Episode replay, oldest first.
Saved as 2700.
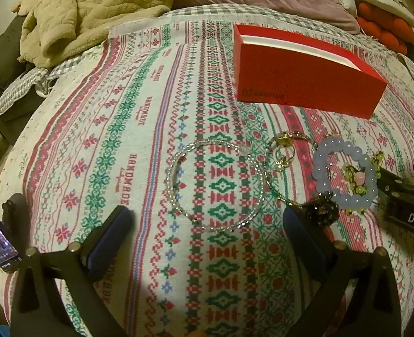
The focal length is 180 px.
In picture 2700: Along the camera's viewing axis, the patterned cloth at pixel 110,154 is 13.2 cm out.
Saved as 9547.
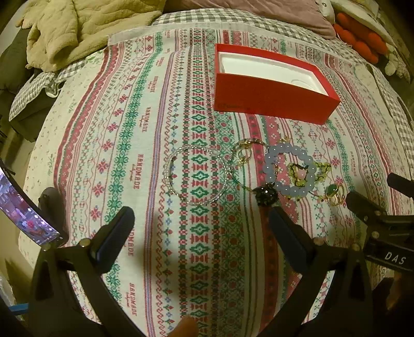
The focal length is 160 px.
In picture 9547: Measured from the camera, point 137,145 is 17.8 cm away.
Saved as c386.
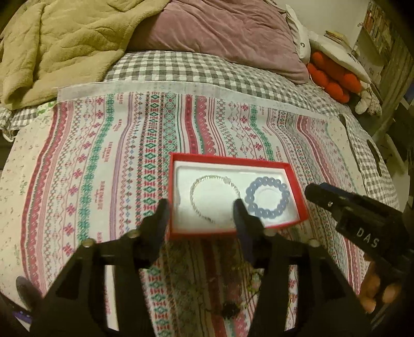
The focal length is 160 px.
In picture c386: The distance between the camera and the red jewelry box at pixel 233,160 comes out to 20.1 cm.
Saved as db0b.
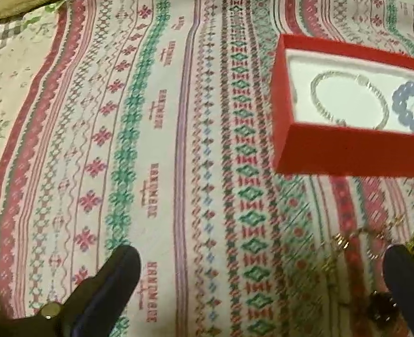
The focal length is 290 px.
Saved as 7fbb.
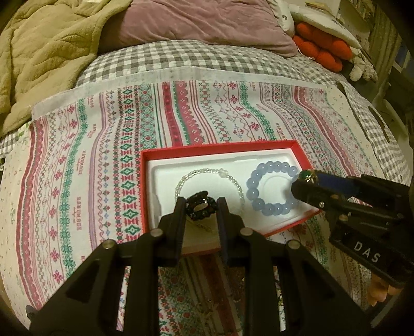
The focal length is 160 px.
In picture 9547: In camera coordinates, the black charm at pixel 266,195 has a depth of 14.5 cm.
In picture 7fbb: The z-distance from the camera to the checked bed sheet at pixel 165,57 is 28.0 cm.
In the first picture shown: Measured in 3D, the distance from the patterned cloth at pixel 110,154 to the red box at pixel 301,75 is 17.7 cm.
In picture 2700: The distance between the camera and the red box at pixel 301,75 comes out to 12.9 cm.
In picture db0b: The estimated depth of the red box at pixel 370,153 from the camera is 17.0 cm.
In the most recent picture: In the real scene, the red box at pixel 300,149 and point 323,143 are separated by 15.2 cm, point to point.
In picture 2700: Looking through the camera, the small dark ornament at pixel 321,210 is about 9.3 cm away.
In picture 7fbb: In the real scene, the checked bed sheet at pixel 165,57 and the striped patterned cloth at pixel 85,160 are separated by 26.0 cm, point to point.
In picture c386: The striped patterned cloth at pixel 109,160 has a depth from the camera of 20.7 cm.
